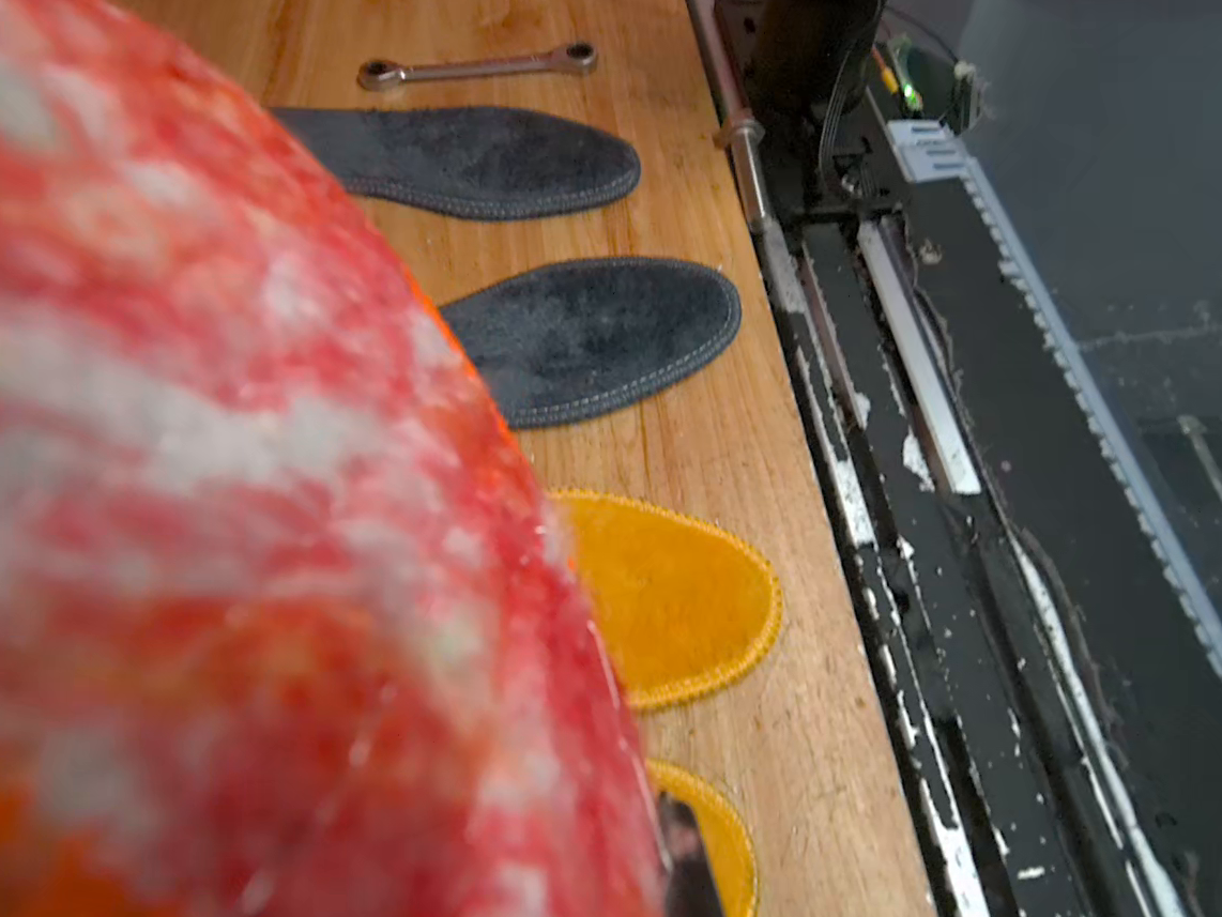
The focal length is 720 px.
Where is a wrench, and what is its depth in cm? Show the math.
Pixel: (576, 59)
Edge pixels: (358, 76), (597, 56)
Apparent span = sqrt((597 - 358)^2 + (76 - 56)^2) = 240 px
Actual span: about 14.1 cm
Depth = focal length * actual span / apparent span = 720 * 14.1 / 240 = 42.3 cm
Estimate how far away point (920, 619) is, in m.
0.270
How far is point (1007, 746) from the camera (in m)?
0.247
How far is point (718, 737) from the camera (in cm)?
24.5
